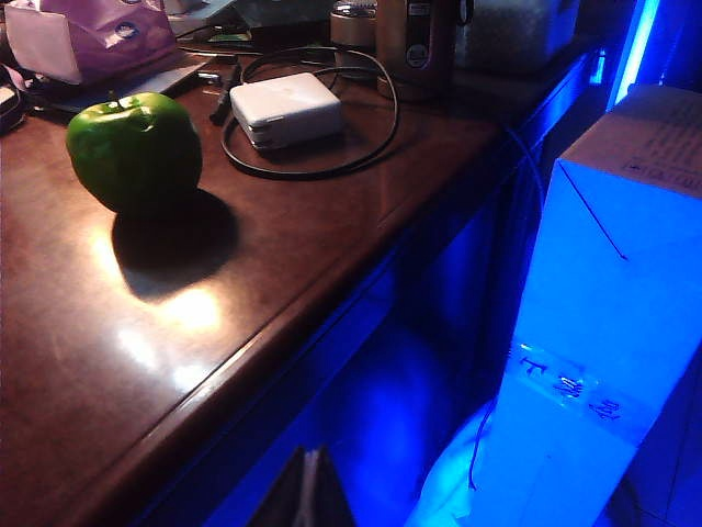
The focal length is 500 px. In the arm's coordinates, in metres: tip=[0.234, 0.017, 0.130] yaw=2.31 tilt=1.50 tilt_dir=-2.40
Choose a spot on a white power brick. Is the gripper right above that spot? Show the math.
White power brick: at (286, 107)
Where the gripper would land: below the picture
Gap right in the picture ≈ -0.058 m
Gap up in the picture ≈ 0.348 m
Picture right, in the arm's axes = (cos(yaw), sin(yaw)) = (cos(2.31), sin(2.31)) = (-0.674, 0.739)
Picture up, in the arm's axes = (-sin(yaw), cos(yaw)) = (-0.739, -0.674)
Move = gap right × picture right + gap up × picture up = -0.058 × (-0.674, 0.739) + 0.348 × (-0.739, -0.674) = (-0.218, -0.277) m
Goal = tip + move = (0.234, 0.017) + (-0.218, -0.277) = (0.016, -0.260) m
Distance to move = √((-0.218)² + (-0.277)²) = 0.352 m
Lined up (within 0.02 m)? 0.352 ≥ 0.02, so no
